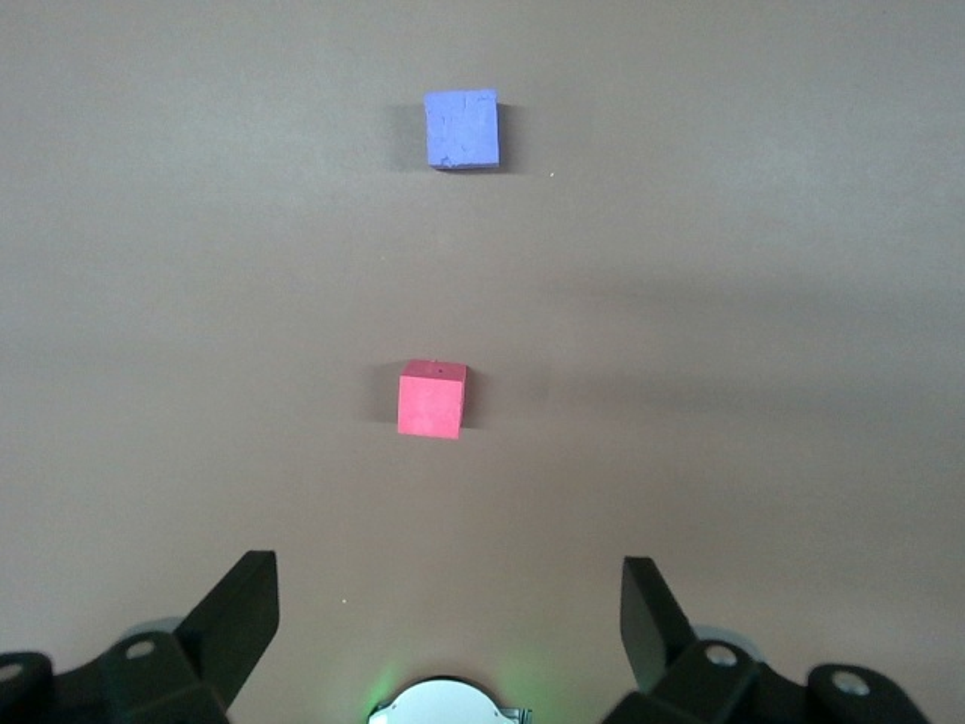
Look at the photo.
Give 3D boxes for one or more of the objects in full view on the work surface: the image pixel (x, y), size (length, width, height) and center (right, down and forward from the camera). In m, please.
1. pink cube: [431, 394], [0.065, 0.060, 0.058], [-0.047, 0.032, 0.589] m

